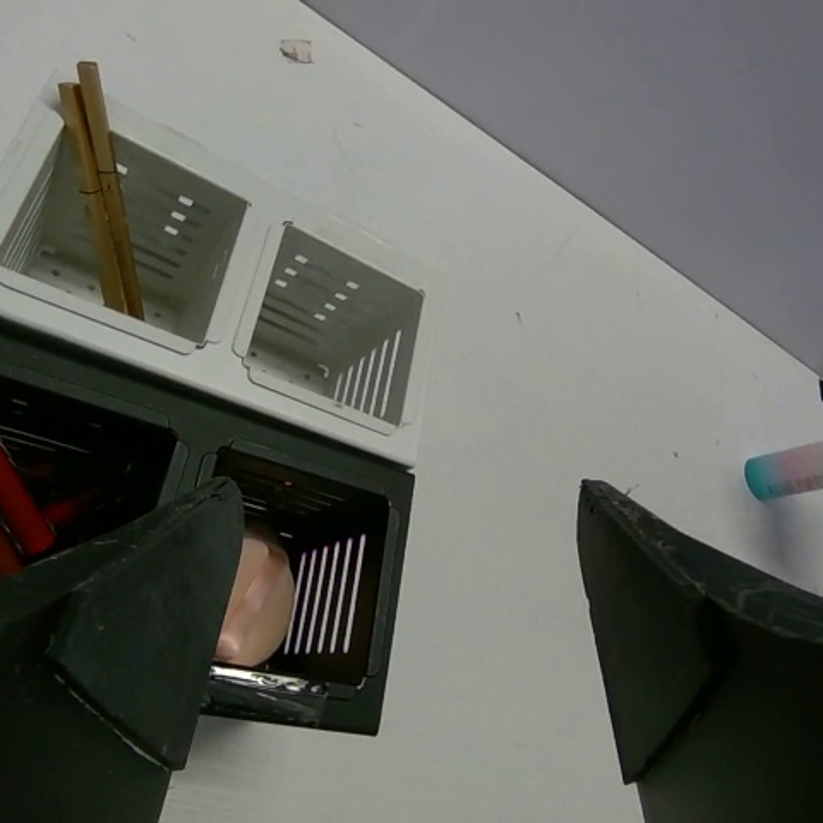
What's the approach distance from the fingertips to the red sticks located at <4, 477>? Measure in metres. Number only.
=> 0.054
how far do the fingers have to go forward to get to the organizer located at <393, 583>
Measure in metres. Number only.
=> 0.041
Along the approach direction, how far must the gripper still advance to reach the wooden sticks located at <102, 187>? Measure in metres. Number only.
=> 0.163
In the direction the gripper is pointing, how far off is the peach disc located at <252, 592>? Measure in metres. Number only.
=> 0.049
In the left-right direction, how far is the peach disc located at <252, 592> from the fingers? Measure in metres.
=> left 0.076
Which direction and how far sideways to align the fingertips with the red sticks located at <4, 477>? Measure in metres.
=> left 0.151
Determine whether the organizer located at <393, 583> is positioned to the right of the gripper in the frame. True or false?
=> false
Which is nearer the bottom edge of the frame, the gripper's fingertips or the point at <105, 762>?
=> the point at <105, 762>
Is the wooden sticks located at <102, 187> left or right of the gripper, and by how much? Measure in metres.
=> left 0.130
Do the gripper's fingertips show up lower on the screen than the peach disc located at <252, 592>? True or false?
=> false
